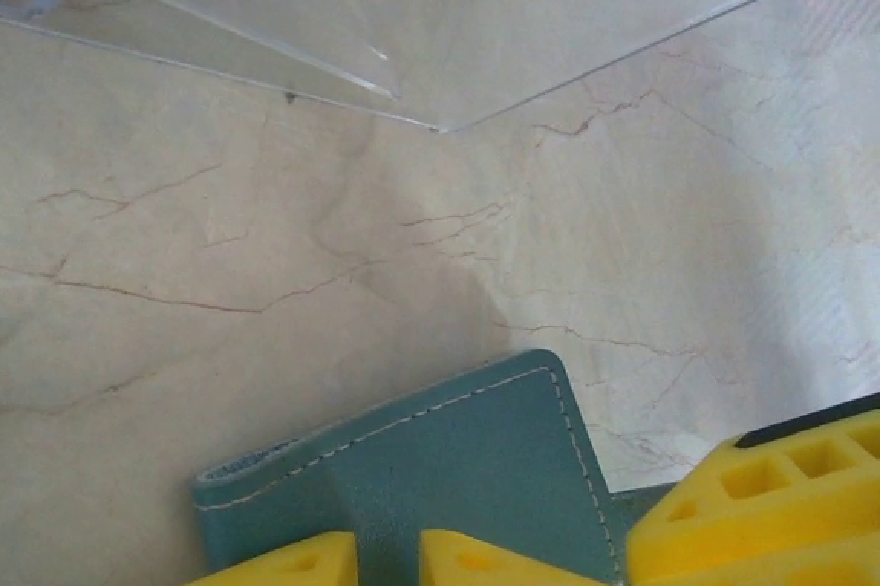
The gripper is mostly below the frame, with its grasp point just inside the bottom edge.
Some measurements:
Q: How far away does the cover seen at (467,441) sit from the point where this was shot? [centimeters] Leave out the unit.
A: 11.1
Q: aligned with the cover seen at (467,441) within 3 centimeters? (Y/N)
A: Y
